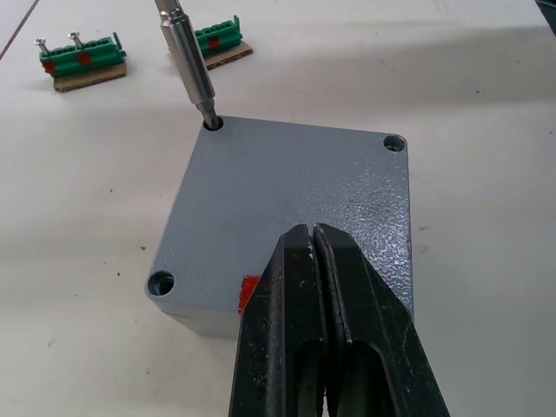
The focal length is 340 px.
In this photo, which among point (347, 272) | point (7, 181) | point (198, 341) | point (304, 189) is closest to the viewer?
point (347, 272)

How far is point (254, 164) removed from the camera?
120 millimetres

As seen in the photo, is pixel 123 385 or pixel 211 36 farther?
pixel 211 36

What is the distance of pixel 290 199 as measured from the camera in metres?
0.112

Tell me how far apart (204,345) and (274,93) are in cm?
15.2

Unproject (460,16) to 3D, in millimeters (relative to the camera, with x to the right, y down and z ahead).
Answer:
(140, -147, 259)

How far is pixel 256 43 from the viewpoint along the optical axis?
9.52 inches

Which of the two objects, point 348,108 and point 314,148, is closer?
point 314,148

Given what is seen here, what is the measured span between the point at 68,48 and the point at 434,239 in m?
0.240

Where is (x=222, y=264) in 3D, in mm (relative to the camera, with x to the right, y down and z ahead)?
(-17, 17, 104)

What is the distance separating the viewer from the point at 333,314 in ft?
0.209

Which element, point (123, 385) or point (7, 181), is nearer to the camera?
point (123, 385)

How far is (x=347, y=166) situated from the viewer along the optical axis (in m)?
0.119

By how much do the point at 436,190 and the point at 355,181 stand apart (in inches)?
3.24

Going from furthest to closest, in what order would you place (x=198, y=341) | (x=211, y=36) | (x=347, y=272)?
1. (x=211, y=36)
2. (x=198, y=341)
3. (x=347, y=272)

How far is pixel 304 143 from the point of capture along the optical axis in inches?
4.88

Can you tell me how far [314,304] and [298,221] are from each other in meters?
0.046

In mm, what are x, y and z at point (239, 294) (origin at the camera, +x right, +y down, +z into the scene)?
(-11, 25, 97)

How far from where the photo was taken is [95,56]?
212 mm

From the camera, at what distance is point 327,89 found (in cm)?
21.7

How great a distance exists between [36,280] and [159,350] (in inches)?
2.73

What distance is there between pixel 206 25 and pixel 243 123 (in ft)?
0.534

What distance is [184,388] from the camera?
0.131m
